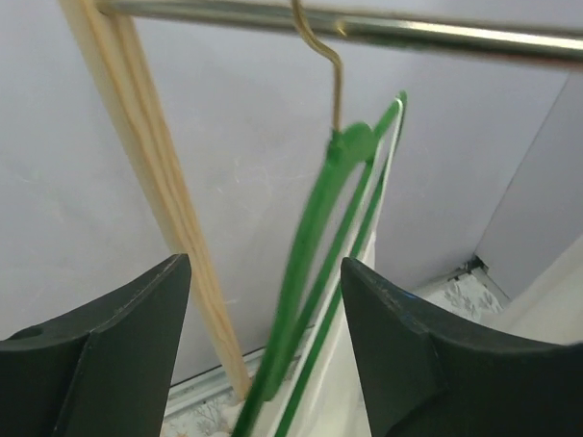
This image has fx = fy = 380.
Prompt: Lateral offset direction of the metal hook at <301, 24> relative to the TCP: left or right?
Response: The metal hook at <301, 24> is positioned to the gripper's right.

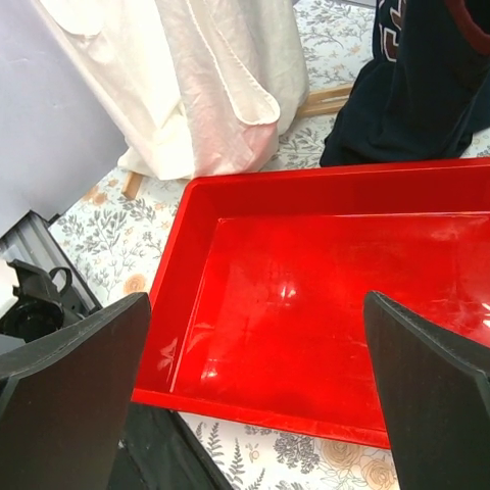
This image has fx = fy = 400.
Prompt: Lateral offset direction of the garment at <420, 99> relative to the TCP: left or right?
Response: The garment at <420, 99> is positioned to the gripper's right.

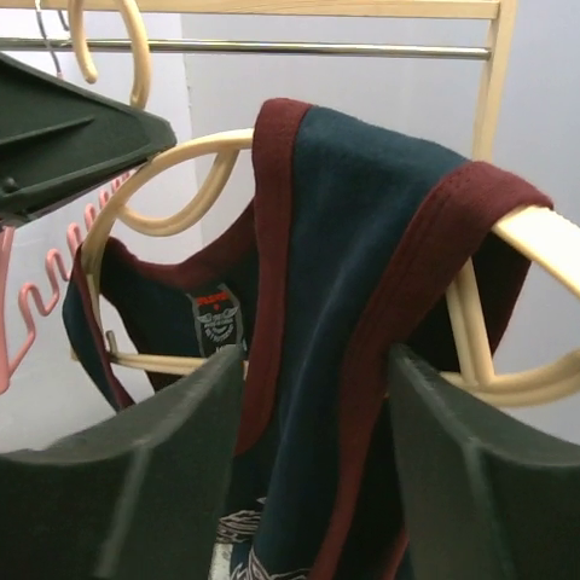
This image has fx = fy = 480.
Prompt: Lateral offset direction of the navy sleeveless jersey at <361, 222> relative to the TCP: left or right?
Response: The navy sleeveless jersey at <361, 222> is positioned to the gripper's right.

